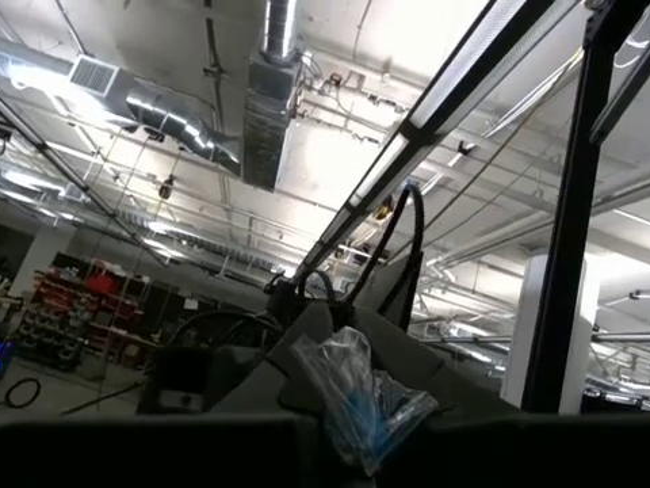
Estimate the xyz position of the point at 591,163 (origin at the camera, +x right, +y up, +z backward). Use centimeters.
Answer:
(38.7, 11.7, -65.9)

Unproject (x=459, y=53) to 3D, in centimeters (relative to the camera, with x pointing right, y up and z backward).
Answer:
(50.2, 71.4, -167.6)

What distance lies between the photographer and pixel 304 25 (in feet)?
8.320

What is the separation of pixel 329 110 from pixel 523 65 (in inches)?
46.23

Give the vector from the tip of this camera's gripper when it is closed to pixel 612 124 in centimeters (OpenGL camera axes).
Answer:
(41.1, 19.3, -54.4)

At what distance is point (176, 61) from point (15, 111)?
2.019 meters

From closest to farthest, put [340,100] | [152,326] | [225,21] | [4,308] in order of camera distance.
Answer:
[225,21] → [340,100] → [4,308] → [152,326]

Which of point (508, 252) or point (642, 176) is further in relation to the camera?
point (508, 252)

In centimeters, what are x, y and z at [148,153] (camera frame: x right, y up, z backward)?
(-187.4, 95.2, -453.5)

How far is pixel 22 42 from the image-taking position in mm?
3309

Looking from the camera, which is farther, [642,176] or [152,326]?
[152,326]

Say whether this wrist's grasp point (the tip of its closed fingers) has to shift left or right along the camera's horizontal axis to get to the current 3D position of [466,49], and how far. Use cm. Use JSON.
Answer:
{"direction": "right", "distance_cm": 51.1}

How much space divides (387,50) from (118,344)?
171.15 inches

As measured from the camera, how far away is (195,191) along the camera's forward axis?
16.522ft

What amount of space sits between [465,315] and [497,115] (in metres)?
2.956

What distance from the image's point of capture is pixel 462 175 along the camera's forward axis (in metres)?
3.416

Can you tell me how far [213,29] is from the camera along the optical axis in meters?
2.728

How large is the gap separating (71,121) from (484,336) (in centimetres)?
494.8

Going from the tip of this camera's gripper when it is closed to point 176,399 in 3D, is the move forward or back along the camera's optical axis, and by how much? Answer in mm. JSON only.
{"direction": "forward", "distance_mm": 121}

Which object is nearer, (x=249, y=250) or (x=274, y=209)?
(x=274, y=209)

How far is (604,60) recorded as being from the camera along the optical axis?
28.17 inches

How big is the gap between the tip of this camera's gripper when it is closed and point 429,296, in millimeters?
5261

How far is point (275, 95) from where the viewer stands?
2.722m

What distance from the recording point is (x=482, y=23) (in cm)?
153.3

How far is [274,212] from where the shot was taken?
16.113 feet

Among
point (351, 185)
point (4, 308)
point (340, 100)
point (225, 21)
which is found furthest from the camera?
point (4, 308)

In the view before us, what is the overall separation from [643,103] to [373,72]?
1.487m
